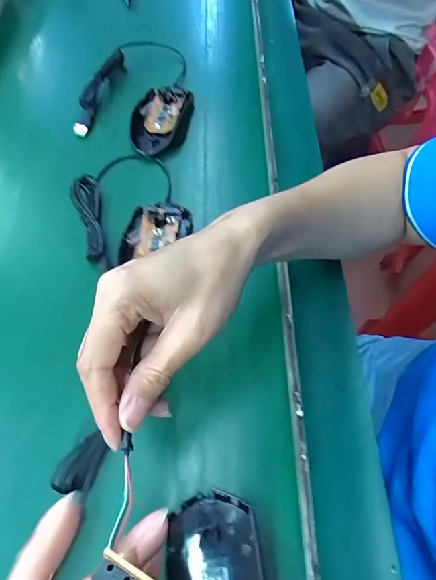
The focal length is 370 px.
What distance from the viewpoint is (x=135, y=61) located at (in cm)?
51.2

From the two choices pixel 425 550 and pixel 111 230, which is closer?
pixel 425 550

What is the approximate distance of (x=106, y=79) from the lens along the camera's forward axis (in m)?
0.486

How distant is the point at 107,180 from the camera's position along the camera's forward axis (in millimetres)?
420

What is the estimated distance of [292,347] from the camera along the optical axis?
0.314 metres

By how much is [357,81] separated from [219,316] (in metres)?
0.783

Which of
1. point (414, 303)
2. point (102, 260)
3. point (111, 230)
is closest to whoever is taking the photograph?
point (102, 260)

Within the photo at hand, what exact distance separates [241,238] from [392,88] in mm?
830

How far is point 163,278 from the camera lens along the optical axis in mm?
187

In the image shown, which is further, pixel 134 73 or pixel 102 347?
pixel 134 73

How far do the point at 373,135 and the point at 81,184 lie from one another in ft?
2.261

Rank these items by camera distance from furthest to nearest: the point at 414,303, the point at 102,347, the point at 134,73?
1. the point at 414,303
2. the point at 134,73
3. the point at 102,347

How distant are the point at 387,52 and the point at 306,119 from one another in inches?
18.40

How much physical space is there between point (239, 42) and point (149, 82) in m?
0.164

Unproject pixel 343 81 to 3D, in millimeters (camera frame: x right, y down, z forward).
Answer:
(263, -438, 779)

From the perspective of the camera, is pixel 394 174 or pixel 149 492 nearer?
pixel 149 492

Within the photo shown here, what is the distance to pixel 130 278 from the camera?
0.600ft

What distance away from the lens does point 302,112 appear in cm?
45.2

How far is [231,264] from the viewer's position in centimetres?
20.5

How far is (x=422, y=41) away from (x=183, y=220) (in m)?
0.753

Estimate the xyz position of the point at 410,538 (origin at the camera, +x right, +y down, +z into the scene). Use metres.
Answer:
(0.156, 0.203, 0.302)

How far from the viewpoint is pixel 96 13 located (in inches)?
27.46

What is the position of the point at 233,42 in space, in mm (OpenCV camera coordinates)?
(23, -381, 571)
